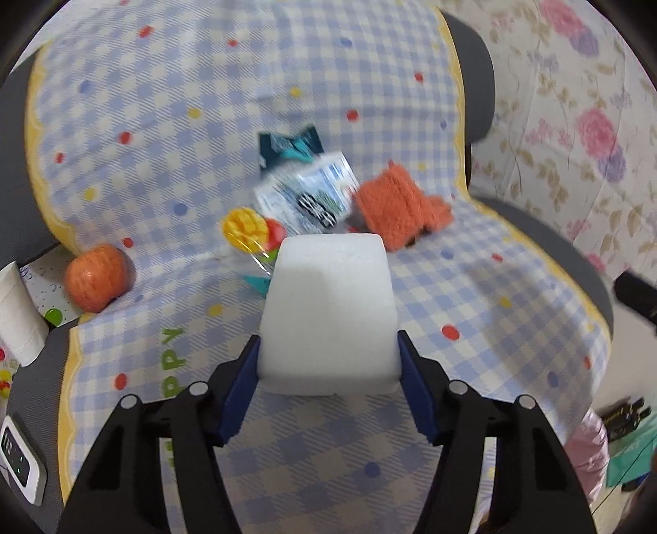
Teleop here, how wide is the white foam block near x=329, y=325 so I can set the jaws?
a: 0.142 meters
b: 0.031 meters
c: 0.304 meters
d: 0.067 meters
d
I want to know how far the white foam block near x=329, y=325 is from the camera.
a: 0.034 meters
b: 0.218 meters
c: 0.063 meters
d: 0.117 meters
d
